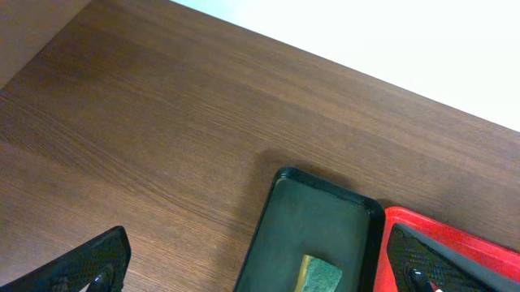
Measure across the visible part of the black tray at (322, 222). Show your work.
Real span ≈ 18.9 cm
Edge pixels: (257, 227), (375, 269)
Span in pixels = √((375 − 257)² + (269 − 227)²) = 125 px
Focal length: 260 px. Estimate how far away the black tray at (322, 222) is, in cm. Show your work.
Distance = focal length × real span / span in pixels = 260 × 18.9 / 125 = 39.3 cm
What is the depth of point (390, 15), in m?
0.473
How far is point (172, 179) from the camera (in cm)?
43.8
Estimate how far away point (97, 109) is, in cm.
47.2
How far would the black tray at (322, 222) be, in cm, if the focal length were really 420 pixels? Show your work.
Distance = focal length × real span / span in pixels = 420 × 18.9 / 125 = 63.5 cm
